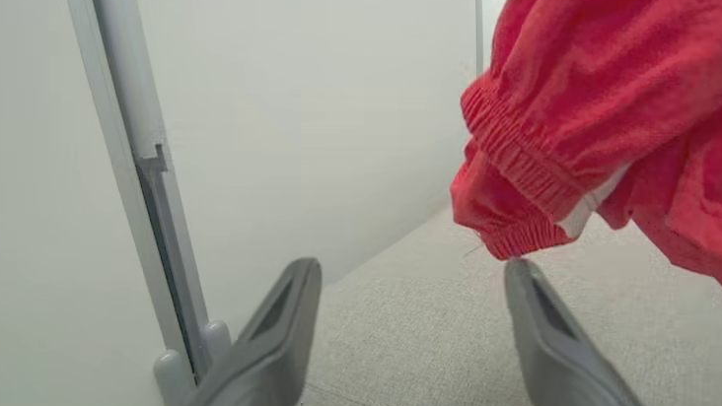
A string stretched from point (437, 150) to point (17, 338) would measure 96.8 cm.
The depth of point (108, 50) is 58.4 cm.
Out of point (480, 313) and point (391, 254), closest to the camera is point (480, 313).
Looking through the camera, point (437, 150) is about 126.3 cm away.
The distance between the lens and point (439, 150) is 127.3 cm.
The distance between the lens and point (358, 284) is 53.8 cm.
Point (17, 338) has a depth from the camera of 51.2 cm.
